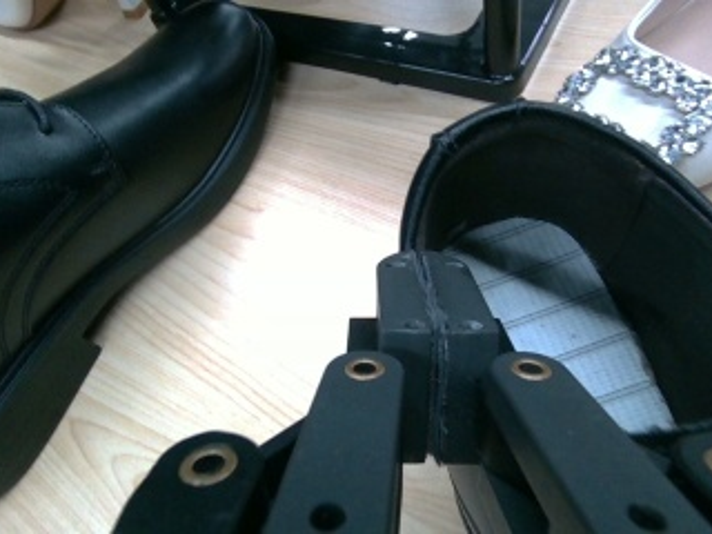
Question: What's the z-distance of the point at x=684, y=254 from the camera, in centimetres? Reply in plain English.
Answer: Close to 12.3 centimetres.

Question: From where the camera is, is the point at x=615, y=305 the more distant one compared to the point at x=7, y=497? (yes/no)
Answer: no

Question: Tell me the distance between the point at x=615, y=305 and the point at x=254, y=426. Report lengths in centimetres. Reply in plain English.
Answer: I'd say 14.7 centimetres.

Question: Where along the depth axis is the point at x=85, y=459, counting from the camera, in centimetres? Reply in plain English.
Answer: Depth: 21.2 centimetres.

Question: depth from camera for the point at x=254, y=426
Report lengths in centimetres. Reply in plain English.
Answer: That's 19.8 centimetres.

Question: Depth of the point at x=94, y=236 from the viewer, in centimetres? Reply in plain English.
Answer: I'd say 20.9 centimetres.

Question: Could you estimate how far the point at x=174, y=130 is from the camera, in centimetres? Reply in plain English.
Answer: Close to 23.0 centimetres.

